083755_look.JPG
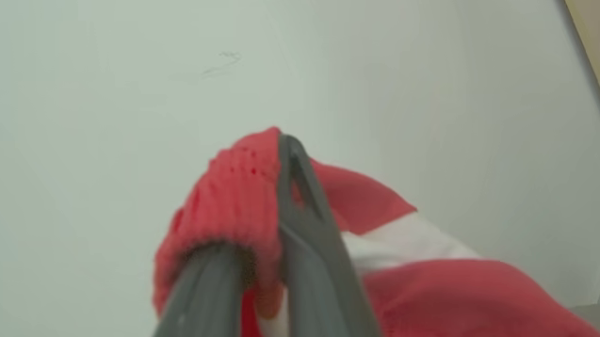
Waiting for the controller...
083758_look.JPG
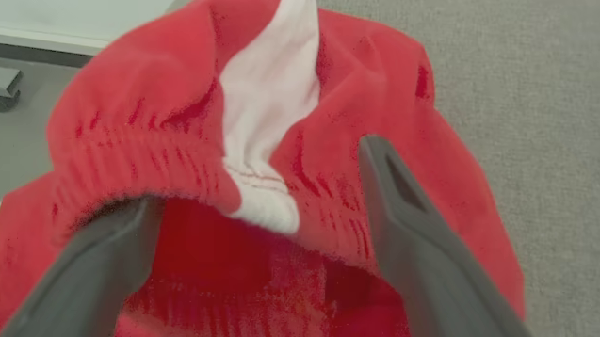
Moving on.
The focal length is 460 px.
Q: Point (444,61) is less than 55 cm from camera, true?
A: Yes
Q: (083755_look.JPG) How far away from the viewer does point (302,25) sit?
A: 57.0 cm
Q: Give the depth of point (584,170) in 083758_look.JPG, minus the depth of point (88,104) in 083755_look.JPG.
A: -17.4 cm
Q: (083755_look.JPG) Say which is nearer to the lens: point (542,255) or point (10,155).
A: Point (10,155)
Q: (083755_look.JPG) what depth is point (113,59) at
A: 42.5 cm
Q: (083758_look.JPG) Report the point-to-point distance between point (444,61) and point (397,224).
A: 21.6 cm
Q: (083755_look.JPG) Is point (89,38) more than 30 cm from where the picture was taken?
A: Yes
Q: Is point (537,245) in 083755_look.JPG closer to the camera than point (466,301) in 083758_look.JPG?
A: No
